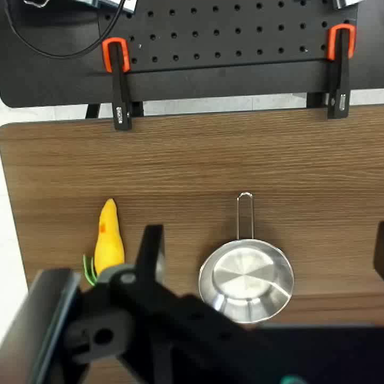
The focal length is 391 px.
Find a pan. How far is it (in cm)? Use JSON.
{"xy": [246, 280], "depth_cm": 57.7}
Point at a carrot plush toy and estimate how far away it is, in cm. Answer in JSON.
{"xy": [109, 236], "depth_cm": 52.9}
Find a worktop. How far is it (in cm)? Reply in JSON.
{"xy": [236, 149], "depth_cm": 52.2}
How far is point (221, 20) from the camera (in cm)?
45.2
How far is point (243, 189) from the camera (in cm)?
54.3
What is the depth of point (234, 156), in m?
0.525
